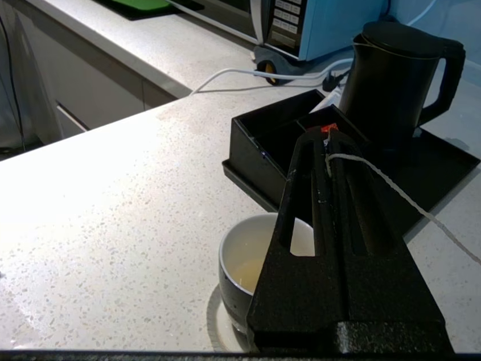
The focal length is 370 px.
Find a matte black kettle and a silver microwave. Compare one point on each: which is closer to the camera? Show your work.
Matte black kettle: at (399, 52), depth ≈ 47.4 cm
Silver microwave: at (294, 0), depth ≈ 72.4 cm
Depths: 47.4 < 72.4
Answer: matte black kettle
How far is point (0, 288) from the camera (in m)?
0.35
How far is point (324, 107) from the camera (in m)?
0.55
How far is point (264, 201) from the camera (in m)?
0.47
